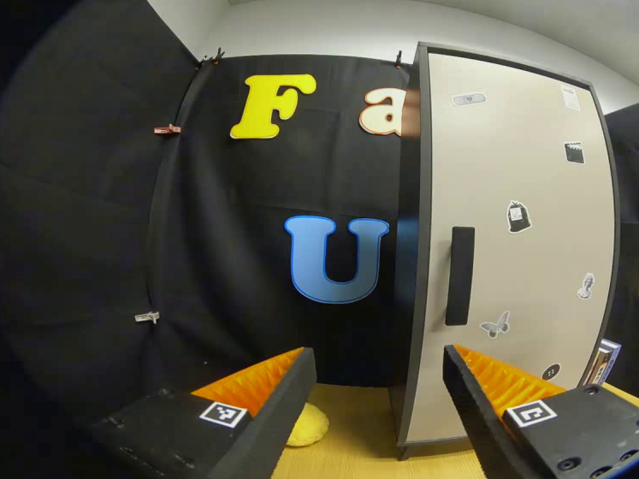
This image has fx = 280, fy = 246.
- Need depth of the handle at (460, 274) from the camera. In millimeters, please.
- 311 millimeters
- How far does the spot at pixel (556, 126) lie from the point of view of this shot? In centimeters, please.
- 29.0 centimeters
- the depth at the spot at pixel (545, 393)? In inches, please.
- 2.5 inches
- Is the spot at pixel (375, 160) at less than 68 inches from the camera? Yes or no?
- yes
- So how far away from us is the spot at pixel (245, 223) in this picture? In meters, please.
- 0.873 meters
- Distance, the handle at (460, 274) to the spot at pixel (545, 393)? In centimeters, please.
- 26.3 centimeters
